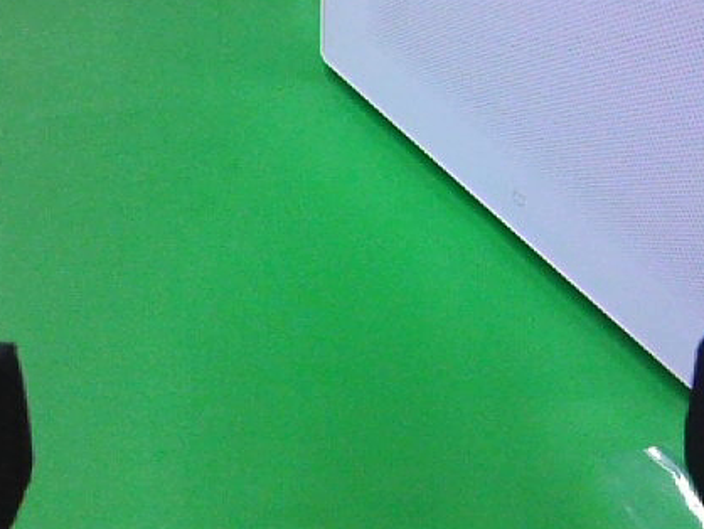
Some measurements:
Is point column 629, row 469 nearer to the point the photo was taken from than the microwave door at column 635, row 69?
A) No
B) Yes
A) No
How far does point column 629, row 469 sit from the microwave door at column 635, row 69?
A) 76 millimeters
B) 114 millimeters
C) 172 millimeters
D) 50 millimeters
C) 172 millimeters
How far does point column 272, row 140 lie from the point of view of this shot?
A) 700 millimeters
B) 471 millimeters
B) 471 millimeters
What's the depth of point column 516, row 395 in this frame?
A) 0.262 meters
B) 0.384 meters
B) 0.384 meters
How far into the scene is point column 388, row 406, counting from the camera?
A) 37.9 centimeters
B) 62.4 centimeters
A) 37.9 centimeters
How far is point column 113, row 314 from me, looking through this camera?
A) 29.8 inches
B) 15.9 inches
B) 15.9 inches
